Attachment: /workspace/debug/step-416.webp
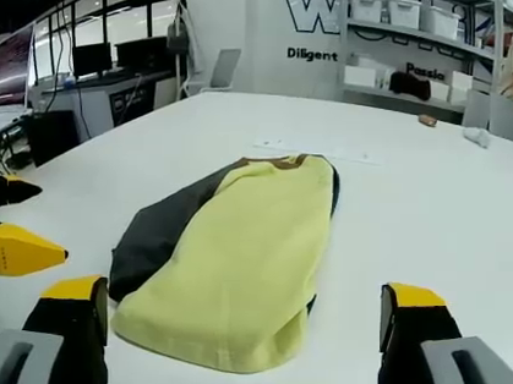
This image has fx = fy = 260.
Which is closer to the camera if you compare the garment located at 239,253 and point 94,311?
point 94,311
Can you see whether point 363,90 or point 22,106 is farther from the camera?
point 363,90
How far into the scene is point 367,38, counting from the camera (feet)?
about 7 ft
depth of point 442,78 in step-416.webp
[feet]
about 7 ft
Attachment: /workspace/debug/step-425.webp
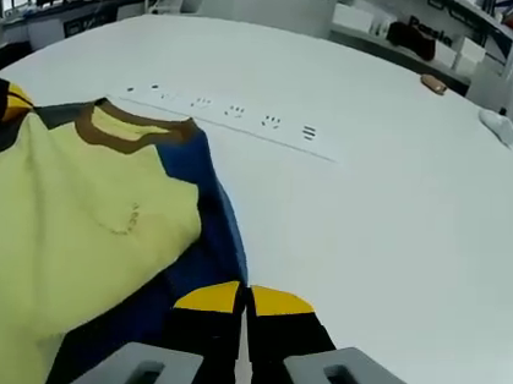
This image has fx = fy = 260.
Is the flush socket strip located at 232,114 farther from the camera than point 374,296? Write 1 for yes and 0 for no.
1
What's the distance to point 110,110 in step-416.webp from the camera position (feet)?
about 6 ft
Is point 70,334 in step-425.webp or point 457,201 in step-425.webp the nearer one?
point 70,334 in step-425.webp
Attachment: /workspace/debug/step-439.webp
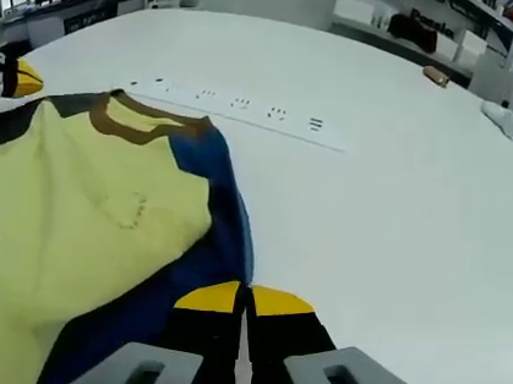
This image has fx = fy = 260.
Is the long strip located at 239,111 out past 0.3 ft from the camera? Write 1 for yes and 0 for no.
1
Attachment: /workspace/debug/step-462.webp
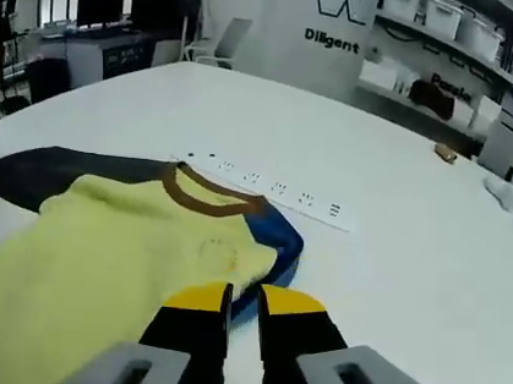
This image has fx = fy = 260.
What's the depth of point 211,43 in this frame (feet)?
about 7 ft
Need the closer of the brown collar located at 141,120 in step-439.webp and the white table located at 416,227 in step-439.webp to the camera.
the white table
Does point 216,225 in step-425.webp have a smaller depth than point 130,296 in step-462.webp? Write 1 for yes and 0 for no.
1
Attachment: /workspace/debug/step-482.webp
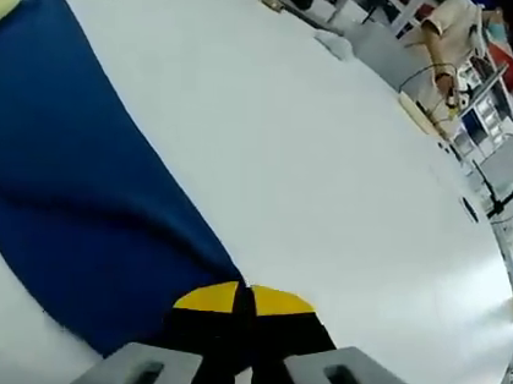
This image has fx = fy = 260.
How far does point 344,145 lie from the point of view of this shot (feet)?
about 1 ft
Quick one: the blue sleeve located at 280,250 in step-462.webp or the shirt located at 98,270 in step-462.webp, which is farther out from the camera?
the blue sleeve
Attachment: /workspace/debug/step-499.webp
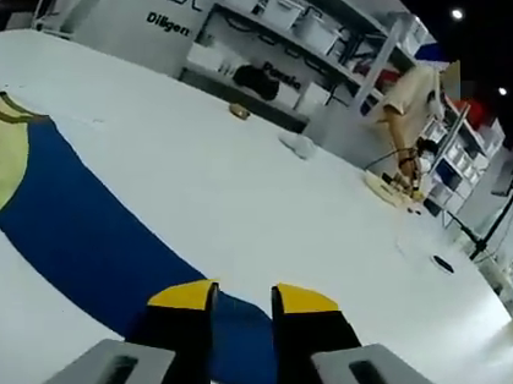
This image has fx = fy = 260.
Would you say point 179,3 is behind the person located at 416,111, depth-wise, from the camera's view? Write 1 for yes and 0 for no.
1
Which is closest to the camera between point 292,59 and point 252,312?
point 252,312
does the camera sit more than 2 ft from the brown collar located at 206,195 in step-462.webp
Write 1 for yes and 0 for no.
0
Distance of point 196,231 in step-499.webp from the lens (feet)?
about 1 ft
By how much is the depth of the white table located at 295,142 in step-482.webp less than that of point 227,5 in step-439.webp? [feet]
6 ft
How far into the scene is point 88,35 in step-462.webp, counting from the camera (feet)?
about 5 ft
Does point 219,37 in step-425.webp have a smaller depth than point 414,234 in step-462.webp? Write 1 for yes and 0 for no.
0
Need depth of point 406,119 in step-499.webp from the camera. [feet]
about 4 ft
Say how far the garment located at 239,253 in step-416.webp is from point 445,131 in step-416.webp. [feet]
about 3 ft
